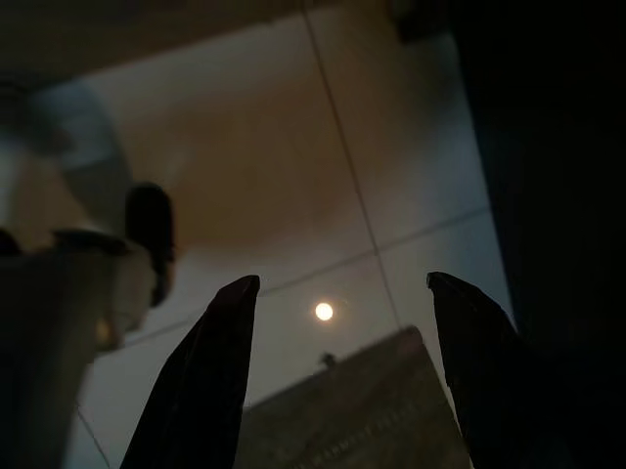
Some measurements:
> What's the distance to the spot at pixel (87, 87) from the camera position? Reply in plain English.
Roughly 22.5in from the viewpoint.
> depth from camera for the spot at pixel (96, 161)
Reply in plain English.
The camera is 23.1in from the spot at pixel (96, 161).
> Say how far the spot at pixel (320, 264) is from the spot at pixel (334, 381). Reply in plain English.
Estimated: 9.1in.
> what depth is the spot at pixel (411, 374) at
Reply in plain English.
About 29.8in from the camera.
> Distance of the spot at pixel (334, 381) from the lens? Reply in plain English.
28.8in from the camera.
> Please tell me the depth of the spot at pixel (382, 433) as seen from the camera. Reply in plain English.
30.3in.
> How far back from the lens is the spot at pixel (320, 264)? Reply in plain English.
About 27.0in from the camera.
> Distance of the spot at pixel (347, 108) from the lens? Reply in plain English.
Roughly 25.9in.
